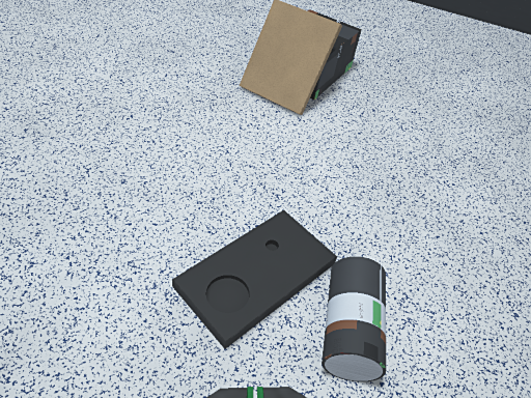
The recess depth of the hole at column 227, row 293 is 0.4 cm.
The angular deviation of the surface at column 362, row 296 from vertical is 88°.
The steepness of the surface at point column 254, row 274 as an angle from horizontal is 0°.
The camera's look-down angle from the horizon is 46°.
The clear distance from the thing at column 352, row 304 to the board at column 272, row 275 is 0.7 cm.
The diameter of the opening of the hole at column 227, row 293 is 2.6 cm.
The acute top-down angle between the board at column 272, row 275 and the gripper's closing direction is 41°.
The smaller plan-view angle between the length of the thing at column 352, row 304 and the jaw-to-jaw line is 78°.
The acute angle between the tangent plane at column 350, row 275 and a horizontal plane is 29°.
